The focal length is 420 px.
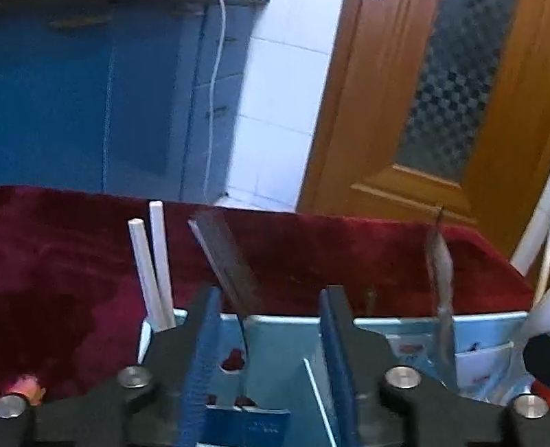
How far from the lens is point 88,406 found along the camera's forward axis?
7.2 centimetres

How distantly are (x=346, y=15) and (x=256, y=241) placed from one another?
3.661 feet

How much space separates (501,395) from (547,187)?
1.40 meters

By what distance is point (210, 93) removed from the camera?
4.017 ft

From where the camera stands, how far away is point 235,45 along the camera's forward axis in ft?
4.18

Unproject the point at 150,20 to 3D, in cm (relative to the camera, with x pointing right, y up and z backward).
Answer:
(-26.3, 42.2, -78.9)

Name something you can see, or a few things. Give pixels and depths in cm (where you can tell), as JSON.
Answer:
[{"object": "light blue utensil holder", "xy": [277, 338], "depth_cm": 16.6}, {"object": "dark red cloth", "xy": [43, 253], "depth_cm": 31.7}, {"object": "blurred dark flat utensil", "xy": [225, 266]}]

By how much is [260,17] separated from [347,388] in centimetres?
146.7

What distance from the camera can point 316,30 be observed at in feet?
4.32

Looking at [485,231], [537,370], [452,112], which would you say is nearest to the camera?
[537,370]

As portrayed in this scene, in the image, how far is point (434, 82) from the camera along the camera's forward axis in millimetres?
1268

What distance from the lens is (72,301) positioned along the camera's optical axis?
0.931ft

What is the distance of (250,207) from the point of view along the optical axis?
1.68m

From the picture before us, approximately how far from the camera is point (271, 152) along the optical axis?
5.140 feet

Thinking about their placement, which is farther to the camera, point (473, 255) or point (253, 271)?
point (473, 255)

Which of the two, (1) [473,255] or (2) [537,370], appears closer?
(2) [537,370]

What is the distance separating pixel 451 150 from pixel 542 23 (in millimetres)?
556

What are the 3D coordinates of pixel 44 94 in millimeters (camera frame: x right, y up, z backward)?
(-375, 202, -591)
